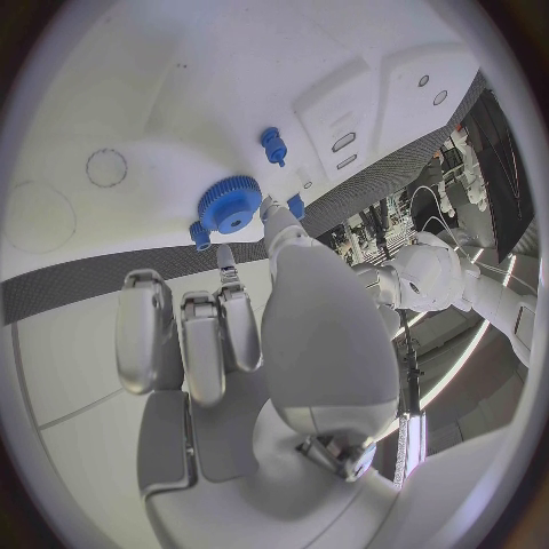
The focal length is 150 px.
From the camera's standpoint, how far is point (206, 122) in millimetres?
64

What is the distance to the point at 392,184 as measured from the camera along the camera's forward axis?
1.114 feet

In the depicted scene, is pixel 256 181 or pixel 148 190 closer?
pixel 148 190

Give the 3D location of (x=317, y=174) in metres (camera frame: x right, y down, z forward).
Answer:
(0.057, -0.096, 0.165)

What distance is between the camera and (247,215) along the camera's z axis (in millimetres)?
143

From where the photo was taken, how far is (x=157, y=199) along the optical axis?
91 mm

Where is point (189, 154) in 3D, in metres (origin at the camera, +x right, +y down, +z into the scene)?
(-0.049, -0.058, 0.076)

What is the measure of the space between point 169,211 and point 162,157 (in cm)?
5.0

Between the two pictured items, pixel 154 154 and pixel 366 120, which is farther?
pixel 366 120

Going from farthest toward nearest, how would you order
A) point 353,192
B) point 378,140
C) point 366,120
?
1. point 353,192
2. point 378,140
3. point 366,120

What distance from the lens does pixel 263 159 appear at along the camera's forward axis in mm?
112

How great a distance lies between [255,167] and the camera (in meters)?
0.118

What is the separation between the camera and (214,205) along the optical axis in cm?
11.8

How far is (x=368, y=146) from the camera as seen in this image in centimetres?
13.1

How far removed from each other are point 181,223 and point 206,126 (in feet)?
0.297

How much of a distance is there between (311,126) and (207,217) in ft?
0.338

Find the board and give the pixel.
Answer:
(137, 93)

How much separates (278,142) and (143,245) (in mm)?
150

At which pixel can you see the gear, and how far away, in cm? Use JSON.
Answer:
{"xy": [232, 205], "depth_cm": 12.6}
